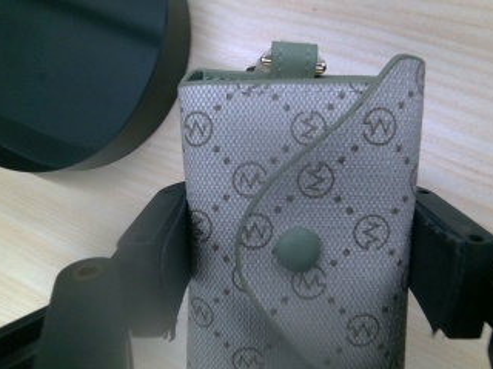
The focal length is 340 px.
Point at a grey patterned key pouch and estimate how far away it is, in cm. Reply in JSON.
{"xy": [301, 140], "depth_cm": 7.4}
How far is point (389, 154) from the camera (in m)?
0.07
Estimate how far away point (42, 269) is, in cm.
20.5
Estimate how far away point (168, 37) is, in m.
0.15
